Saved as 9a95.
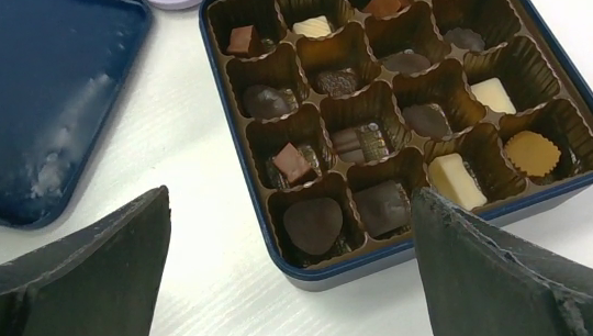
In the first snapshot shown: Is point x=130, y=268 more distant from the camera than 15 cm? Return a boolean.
false
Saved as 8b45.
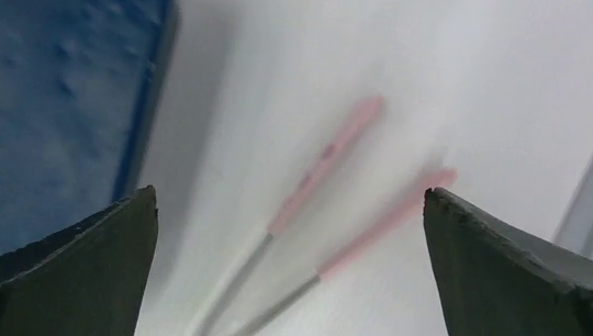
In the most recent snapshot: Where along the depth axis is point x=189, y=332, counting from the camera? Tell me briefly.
27.3 cm or so.
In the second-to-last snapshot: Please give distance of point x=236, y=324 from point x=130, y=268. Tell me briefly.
That's roughly 17.1 cm.
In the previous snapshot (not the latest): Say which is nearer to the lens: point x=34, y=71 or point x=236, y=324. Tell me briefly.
The nearer one is point x=236, y=324.
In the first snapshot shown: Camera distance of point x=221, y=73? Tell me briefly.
The camera is 26.9 cm from point x=221, y=73.
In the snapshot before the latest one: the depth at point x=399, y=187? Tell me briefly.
It's 27.1 cm away.
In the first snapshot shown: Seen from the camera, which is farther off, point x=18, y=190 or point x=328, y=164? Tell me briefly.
It's point x=18, y=190.
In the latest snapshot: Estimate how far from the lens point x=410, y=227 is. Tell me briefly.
Looks like 29.2 cm.
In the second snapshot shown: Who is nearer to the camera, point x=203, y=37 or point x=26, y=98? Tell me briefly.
I'd say point x=26, y=98.
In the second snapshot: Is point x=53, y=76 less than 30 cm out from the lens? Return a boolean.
true
